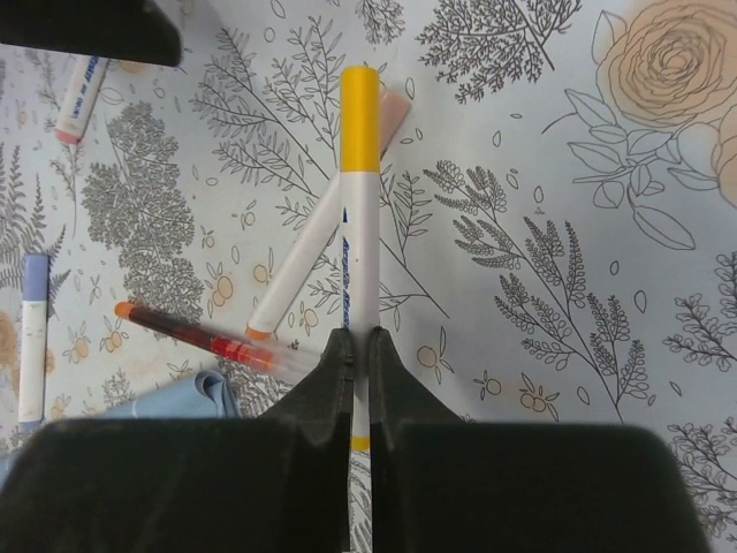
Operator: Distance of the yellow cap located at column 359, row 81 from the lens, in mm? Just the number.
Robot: 131
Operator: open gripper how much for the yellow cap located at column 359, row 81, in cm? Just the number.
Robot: 1.1
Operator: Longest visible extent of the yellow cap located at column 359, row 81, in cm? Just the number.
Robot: 3.0
